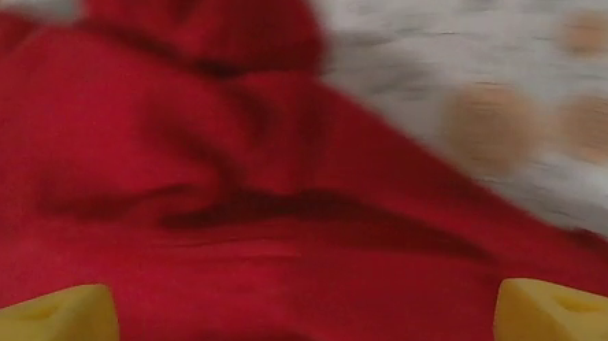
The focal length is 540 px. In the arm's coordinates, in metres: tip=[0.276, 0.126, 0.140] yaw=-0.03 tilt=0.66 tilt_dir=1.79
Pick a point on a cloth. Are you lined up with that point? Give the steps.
Cloth: pixel (303, 269)
Spot straight below the gripper: (356, 261)
Offset right in the picture ≈ -0.018 m
Offset up in the picture ≈ -0.003 m
Picture right, in the arm's axes = (cos(yaw), sin(yaw)) = (cos(-0.03), sin(-0.03)) = (1.000, -0.030)
Picture up, in the arm's axes = (-sin(yaw), cos(yaw)) = (0.030, 1.000)
Move = offset right × picture right + offset up × picture up = -0.018 × (1.000, -0.030) + (-0.003) × (0.030, 1.000) = (-0.018, -0.002) m
Target = tip + move = (0.276, 0.126) + (-0.018, -0.002) = (0.258, 0.124) m
Length of the move = √((-0.018)² + (-0.002)²) = 0.018 m
Lined up (within 0.02 m)? 0.018 < 0.02, so yes
